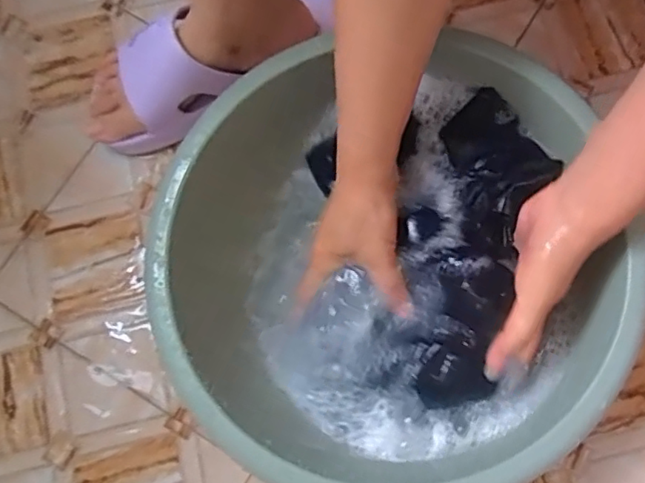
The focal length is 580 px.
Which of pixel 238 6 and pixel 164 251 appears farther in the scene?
pixel 238 6

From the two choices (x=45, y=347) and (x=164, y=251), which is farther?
(x=45, y=347)

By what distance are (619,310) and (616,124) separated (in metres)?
0.12

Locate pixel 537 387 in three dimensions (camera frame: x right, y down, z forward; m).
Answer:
(0.163, 0.110, 0.417)

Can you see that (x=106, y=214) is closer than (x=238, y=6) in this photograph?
No

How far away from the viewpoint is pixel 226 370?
19.07 inches

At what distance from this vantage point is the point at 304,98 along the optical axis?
47.7 centimetres

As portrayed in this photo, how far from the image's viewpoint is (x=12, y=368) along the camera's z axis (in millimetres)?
556

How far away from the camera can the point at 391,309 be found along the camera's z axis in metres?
0.44

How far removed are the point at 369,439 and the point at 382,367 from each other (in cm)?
5.4

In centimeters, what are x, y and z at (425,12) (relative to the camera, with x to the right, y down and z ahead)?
(6.3, -13.4, 34.3)

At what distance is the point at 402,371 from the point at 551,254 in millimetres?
146

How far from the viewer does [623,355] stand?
1.157 ft

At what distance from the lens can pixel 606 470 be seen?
0.45 metres

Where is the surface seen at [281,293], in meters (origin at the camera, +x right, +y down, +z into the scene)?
(-0.031, 0.045, 0.507)

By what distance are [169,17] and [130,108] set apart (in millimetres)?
89

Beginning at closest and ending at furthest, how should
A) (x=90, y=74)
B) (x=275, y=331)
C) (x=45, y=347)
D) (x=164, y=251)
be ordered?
(x=164, y=251)
(x=275, y=331)
(x=45, y=347)
(x=90, y=74)

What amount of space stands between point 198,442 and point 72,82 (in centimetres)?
37.1

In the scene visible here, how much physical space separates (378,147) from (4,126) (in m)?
0.41

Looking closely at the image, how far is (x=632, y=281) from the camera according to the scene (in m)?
0.36

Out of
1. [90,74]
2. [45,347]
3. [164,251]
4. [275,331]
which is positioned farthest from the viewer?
[90,74]

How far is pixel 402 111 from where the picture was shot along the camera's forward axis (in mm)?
393

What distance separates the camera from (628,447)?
0.45 meters
